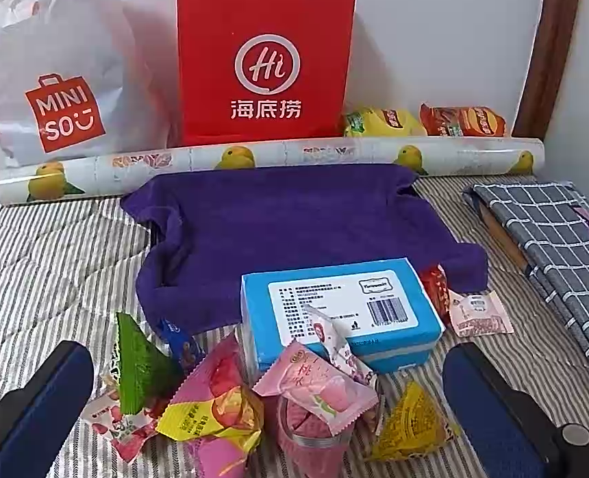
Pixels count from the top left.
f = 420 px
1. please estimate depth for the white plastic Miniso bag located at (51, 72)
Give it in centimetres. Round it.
Measured from the camera, the white plastic Miniso bag located at (51, 72) is 41 cm away.
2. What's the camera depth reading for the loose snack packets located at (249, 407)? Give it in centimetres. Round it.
The distance from the camera to the loose snack packets located at (249, 407) is 25 cm.
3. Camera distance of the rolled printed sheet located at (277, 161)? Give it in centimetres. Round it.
The rolled printed sheet located at (277, 161) has a depth from the camera of 54 cm.
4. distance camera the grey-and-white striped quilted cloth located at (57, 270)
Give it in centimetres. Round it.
From the viewpoint of this photo, the grey-and-white striped quilted cloth located at (57, 270) is 41 cm away.
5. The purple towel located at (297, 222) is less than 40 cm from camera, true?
No.
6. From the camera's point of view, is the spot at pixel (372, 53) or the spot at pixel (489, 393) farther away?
Seen from the camera, of the spot at pixel (489, 393) and the spot at pixel (372, 53) the further one is the spot at pixel (372, 53).
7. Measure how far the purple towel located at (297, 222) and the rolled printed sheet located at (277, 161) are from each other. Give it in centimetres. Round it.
Going straight from the purple towel located at (297, 222) to the rolled printed sheet located at (277, 161) covers 9 cm.
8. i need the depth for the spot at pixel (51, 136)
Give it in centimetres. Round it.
The camera is separated from the spot at pixel (51, 136) by 46 cm.
